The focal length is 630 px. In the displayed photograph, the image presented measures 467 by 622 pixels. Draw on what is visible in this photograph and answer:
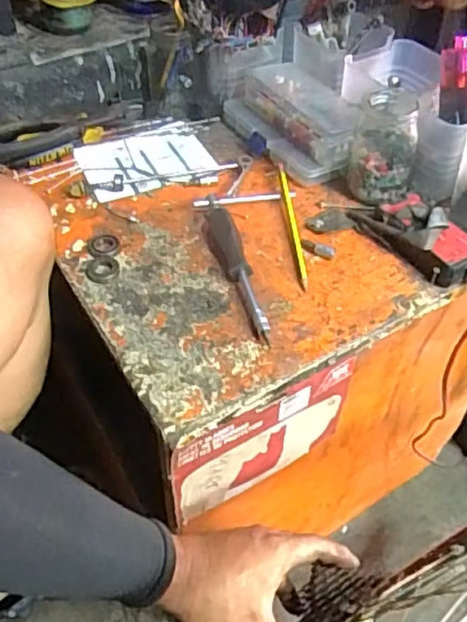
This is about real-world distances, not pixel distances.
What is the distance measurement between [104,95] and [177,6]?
14.0 centimetres

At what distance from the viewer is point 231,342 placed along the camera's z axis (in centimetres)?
53.5

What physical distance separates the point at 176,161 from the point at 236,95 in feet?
0.403

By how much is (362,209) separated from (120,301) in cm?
26.8

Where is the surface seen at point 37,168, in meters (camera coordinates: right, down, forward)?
(-0.216, -0.158, 0.686)

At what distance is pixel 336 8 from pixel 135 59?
0.254m

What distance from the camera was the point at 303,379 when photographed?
0.529m

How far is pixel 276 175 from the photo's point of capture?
0.686m

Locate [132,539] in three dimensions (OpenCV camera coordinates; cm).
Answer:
(-7.7, 17.1, 49.7)

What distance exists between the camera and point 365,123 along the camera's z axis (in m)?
0.634

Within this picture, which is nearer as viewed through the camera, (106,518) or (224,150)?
(106,518)

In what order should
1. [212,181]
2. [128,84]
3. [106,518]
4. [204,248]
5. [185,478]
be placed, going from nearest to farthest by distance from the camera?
[106,518] → [185,478] → [204,248] → [212,181] → [128,84]

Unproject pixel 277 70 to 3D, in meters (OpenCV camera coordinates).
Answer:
(0.054, -0.293, 0.744)

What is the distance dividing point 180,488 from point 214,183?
12.40 inches

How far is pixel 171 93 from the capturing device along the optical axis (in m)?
0.761

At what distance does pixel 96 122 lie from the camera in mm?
708

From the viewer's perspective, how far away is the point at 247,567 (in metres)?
0.522

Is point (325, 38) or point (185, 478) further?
point (325, 38)

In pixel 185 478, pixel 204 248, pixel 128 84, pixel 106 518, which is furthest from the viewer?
pixel 128 84

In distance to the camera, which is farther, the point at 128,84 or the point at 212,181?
the point at 128,84

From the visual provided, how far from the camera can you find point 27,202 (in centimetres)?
50.3

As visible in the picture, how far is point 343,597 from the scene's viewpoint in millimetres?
554

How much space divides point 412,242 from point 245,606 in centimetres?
33.7
